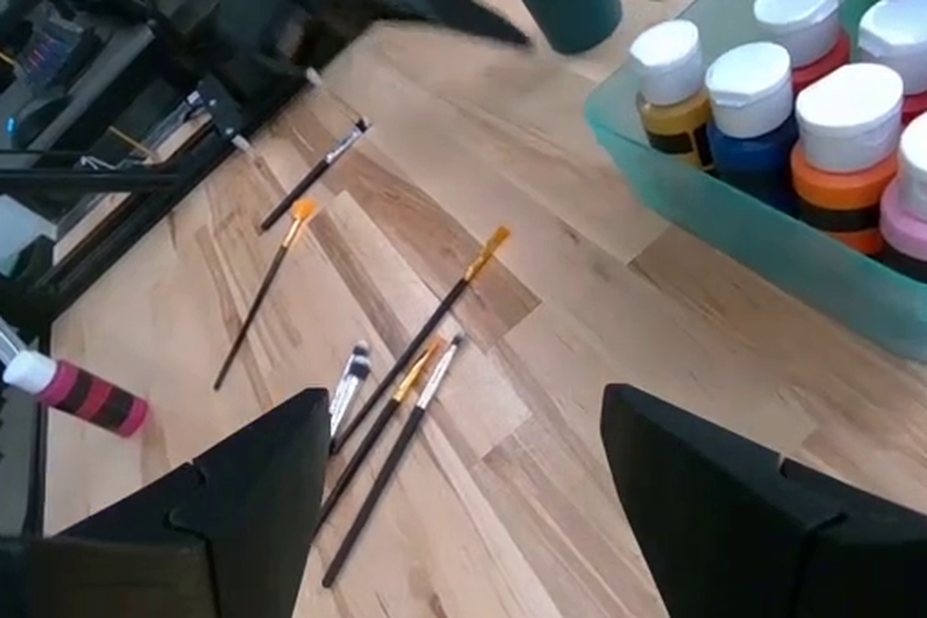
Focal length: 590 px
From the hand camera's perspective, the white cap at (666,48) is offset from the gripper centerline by seven centimetres up.
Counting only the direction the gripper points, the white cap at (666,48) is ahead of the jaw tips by sixteen centimetres.
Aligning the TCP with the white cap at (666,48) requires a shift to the right.
